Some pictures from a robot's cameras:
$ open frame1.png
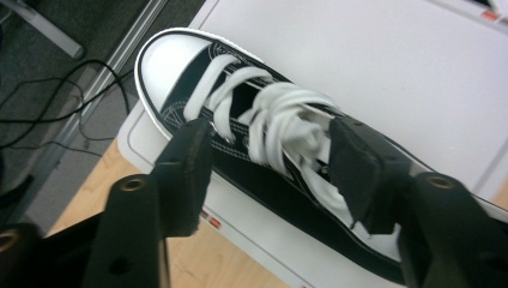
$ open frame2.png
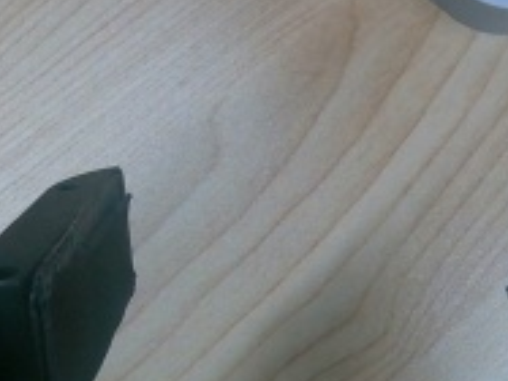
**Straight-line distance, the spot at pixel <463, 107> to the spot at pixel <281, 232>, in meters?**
Approx. 0.06 m.

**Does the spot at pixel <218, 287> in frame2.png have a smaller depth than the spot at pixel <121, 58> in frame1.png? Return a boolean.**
True

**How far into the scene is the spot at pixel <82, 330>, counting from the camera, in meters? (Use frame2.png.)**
Approx. 0.09 m.

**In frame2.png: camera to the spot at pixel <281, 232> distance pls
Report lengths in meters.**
Approx. 0.15 m.

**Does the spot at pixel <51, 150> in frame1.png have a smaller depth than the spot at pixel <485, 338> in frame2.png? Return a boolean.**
False

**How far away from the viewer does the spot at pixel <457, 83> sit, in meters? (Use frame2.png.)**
Approx. 0.16 m.

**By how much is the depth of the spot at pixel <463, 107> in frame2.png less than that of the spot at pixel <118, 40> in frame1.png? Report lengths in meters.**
1.13 m.

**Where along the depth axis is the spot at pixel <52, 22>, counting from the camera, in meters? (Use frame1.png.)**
Approx. 1.37 m.

